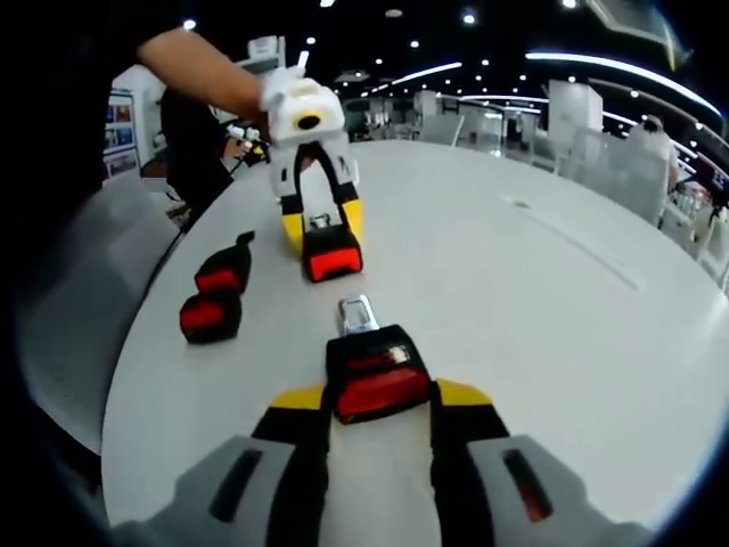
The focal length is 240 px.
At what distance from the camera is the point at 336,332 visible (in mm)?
168

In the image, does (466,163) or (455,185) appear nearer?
(455,185)

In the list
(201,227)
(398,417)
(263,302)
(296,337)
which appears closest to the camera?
(398,417)

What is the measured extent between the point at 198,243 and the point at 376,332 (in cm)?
36.9

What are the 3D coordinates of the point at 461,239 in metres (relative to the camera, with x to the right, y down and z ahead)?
(0.104, -0.045, 0.267)

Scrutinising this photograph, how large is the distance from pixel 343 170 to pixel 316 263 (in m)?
0.11

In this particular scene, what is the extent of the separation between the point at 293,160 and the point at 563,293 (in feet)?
0.99

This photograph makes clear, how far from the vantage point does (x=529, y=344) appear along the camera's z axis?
0.14m

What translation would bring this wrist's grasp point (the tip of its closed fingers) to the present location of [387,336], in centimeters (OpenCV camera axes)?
(0.4, -3.1, 0.1)

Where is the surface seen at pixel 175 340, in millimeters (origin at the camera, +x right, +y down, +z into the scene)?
(-181, 57, 160)

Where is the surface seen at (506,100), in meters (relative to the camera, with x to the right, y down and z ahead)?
(3.258, -4.354, 4.010)

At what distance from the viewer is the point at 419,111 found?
16.836ft

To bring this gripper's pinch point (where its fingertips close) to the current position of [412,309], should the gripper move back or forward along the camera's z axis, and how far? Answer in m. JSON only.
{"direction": "forward", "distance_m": 0.057}

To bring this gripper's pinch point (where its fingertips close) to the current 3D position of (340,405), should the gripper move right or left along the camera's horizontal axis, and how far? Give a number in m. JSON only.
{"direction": "left", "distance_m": 0.019}

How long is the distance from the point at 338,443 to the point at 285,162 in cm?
24.7

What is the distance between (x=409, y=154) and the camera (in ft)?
2.82

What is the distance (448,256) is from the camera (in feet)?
0.78

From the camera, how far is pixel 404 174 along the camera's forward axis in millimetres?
549

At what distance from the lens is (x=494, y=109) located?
436.3cm

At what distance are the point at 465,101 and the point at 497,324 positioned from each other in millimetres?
6898

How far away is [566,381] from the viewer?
113mm

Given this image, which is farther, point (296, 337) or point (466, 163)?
point (466, 163)

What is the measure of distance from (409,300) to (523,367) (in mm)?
102

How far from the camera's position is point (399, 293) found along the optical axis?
19.8cm

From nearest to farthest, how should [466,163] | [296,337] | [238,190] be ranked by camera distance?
[296,337] → [238,190] → [466,163]

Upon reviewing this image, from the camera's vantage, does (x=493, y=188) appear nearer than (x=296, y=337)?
No

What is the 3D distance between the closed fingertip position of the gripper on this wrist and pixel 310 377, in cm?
4.5
